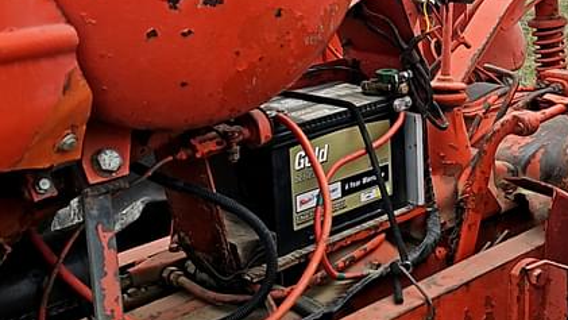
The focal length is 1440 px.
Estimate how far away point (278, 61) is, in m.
1.684
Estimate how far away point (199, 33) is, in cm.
161.8
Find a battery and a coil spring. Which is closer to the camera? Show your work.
Battery: at (331, 143), depth ≈ 199.1 cm
Coil spring: at (548, 42), depth ≈ 271.5 cm
Comparison: 199.1 < 271.5
Closer: battery
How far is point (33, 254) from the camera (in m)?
1.831
